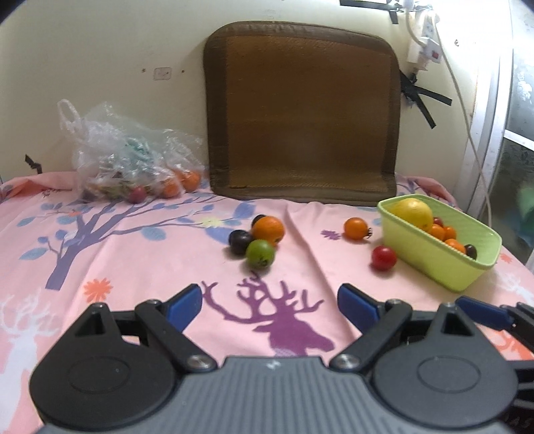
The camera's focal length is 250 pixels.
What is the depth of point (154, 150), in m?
0.373
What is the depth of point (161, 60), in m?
0.332
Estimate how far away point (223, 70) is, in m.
0.355
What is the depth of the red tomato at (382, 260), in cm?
26.9
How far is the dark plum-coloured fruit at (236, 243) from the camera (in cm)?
25.0
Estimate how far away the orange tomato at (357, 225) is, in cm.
32.3
